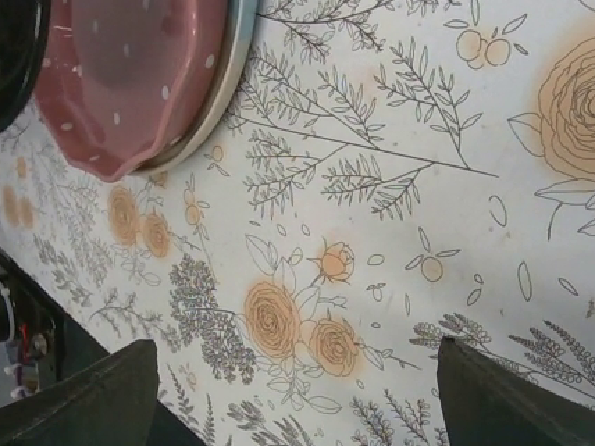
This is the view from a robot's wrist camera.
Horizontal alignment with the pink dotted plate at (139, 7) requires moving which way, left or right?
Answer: Confirmed: left.
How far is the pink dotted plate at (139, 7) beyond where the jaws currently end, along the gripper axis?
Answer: Approx. 192 mm.
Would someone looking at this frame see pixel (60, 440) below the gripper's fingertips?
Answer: Yes.
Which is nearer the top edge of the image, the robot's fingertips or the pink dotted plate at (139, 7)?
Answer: The pink dotted plate at (139, 7) is nearer the top of the image than the robot's fingertips.
